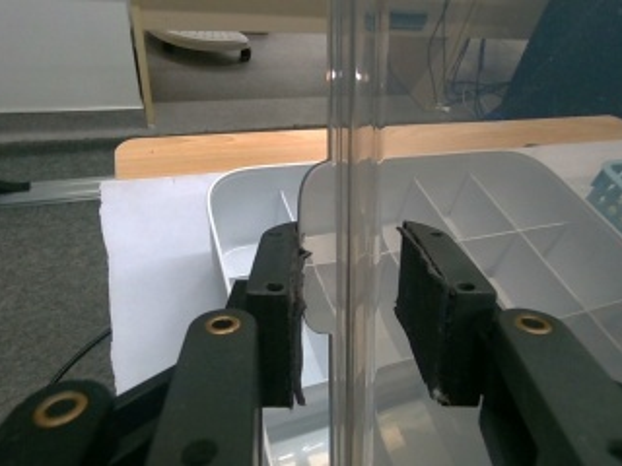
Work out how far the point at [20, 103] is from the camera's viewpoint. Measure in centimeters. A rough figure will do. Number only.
125
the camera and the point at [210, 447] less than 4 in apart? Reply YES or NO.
YES.
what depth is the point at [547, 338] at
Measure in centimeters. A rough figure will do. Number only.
6
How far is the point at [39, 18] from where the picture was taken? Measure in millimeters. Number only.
1112
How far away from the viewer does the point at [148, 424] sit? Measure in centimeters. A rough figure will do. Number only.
6
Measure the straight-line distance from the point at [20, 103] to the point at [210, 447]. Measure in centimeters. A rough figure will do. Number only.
154
